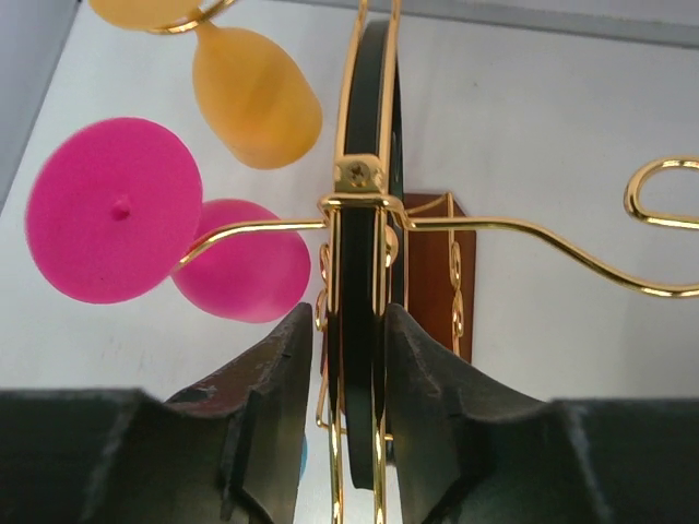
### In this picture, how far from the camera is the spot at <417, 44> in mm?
That's 464 millimeters.

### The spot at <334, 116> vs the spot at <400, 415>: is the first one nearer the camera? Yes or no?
No

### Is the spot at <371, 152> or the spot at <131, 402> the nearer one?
The spot at <131, 402>, it seems.

